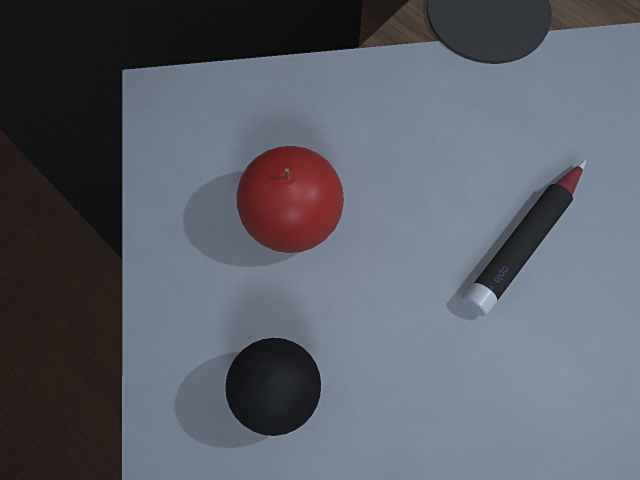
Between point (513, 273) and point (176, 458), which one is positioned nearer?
point (176, 458)

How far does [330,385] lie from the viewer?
399 millimetres

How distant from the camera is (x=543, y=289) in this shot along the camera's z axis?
42.1 cm

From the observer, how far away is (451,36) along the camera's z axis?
0.489 metres

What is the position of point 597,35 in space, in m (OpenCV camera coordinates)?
(0.220, -0.162, 0.494)

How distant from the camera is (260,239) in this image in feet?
1.294

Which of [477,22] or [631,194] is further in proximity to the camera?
[477,22]

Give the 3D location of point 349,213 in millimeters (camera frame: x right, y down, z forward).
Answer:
(21, -19, 441)

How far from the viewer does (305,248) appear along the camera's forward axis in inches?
15.73

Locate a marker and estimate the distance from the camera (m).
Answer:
(522,243), 0.412 m

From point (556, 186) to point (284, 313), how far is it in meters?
0.205

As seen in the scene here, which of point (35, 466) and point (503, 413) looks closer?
point (503, 413)

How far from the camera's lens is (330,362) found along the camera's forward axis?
40.4 centimetres

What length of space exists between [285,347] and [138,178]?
0.586ft

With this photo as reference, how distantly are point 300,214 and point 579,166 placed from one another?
0.208 m

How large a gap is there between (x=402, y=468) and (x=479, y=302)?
11.4cm

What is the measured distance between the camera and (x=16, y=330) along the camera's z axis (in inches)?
50.48

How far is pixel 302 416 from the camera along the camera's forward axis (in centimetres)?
35.3
